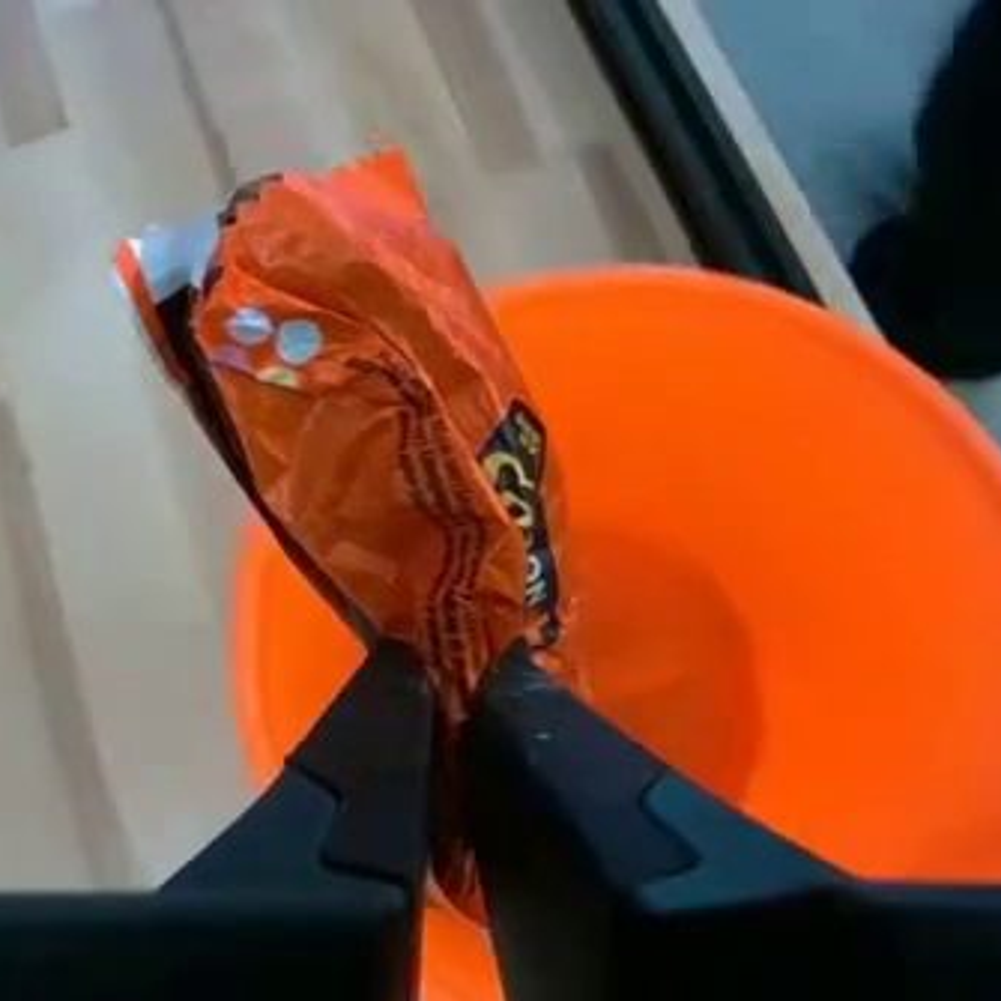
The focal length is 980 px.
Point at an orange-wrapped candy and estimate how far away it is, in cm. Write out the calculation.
Position in the image: (309, 303)
Edges: (261, 507), (518, 378)
Span in the image = sqrt((518 - 261)^2 + (507 - 378)^2) = 288 px
Actual span: about 3.1 cm
Depth = focal length * actual span / span in the image = 980 * 3.1 / 288 = 10.5 cm
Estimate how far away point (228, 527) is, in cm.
30.2
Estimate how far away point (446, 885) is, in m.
0.097
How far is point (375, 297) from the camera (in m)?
0.100
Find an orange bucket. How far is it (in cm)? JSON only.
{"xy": [835, 637], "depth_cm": 22.7}
